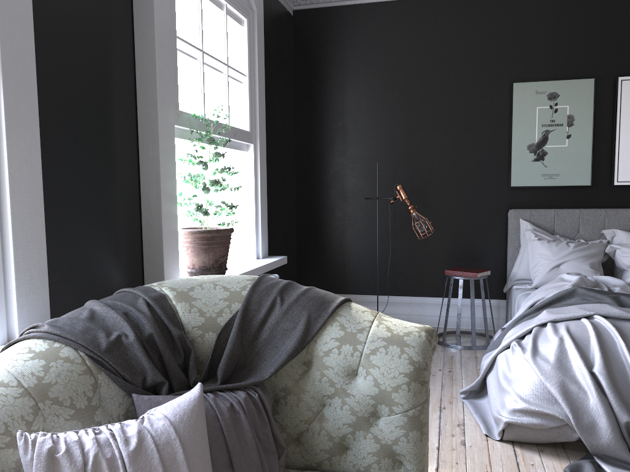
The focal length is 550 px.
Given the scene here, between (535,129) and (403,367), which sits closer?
(403,367)

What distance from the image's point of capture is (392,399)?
78.7 inches

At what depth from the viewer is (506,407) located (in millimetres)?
3215

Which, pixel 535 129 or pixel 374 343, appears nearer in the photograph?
pixel 374 343

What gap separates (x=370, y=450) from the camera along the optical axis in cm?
201

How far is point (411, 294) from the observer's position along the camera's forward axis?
19.9ft

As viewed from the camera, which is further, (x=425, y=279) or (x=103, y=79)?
(x=425, y=279)

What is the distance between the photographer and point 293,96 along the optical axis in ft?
20.2

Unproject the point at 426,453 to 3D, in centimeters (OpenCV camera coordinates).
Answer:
(41, 77, 203)

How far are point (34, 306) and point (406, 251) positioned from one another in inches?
173

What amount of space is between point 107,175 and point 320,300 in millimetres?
1425

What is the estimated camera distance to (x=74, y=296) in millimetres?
2626

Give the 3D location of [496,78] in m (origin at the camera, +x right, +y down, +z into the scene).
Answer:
(1.87, -1.74, 5.64)

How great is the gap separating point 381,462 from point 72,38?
7.66 feet

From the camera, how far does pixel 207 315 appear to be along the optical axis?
2052 mm

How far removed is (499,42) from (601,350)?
12.1 ft

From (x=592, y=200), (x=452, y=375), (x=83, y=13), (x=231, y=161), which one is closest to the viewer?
(x=83, y=13)

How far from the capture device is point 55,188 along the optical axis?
8.17 ft

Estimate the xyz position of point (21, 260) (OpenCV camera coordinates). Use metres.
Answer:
(-1.14, 0.05, 2.11)

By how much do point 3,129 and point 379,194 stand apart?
14.5 ft

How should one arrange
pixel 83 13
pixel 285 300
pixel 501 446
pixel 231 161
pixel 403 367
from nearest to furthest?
pixel 403 367 < pixel 285 300 < pixel 83 13 < pixel 501 446 < pixel 231 161

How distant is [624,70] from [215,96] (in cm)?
405

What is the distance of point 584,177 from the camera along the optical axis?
216 inches
